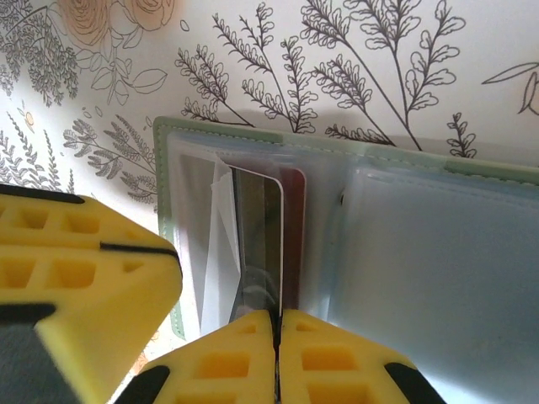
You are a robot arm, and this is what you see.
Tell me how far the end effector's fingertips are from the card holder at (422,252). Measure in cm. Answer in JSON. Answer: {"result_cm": 4.5}
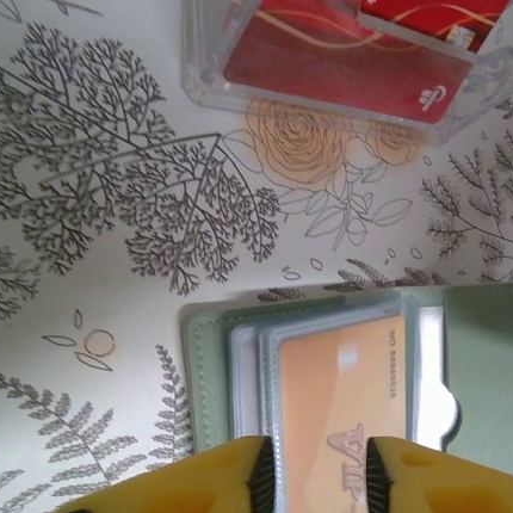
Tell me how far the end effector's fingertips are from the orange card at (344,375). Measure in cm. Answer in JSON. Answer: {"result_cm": 6.0}
